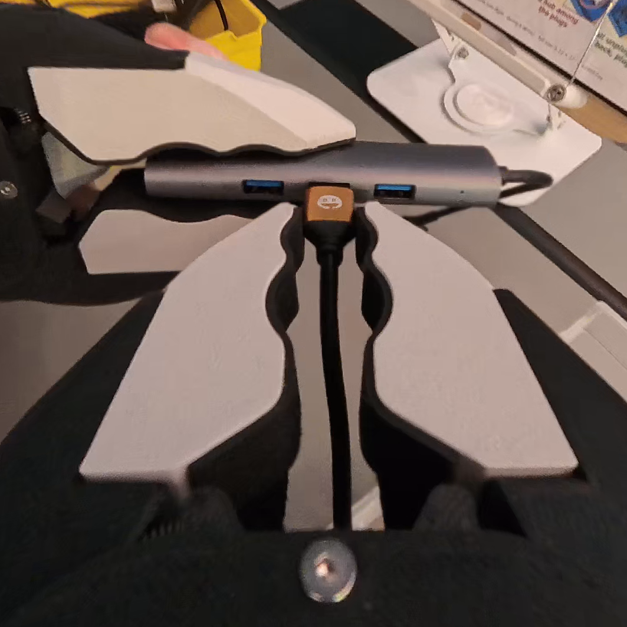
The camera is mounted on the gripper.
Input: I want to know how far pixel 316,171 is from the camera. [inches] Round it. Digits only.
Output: 6
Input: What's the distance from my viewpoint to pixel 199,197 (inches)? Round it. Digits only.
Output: 6
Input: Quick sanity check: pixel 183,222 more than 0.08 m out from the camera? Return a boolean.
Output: true
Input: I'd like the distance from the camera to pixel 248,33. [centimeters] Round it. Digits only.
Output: 41
